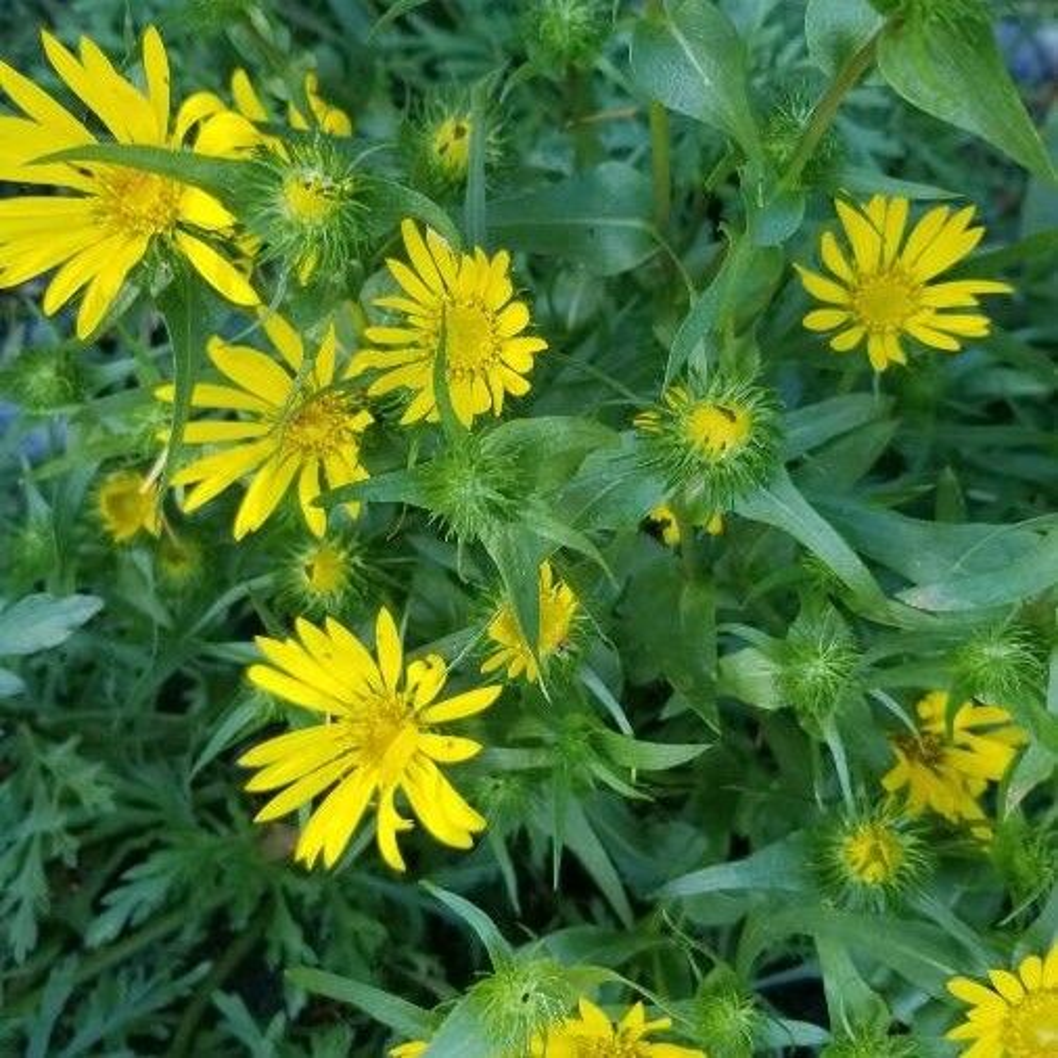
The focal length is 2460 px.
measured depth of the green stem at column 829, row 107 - 41.6 centimeters
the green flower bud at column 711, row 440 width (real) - 2.3 centimeters
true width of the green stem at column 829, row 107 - 0.3 centimeters
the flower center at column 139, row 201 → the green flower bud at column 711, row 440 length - 11.3 centimeters
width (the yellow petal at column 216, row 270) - 0.5 centimeters
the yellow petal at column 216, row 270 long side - 1.9 centimeters
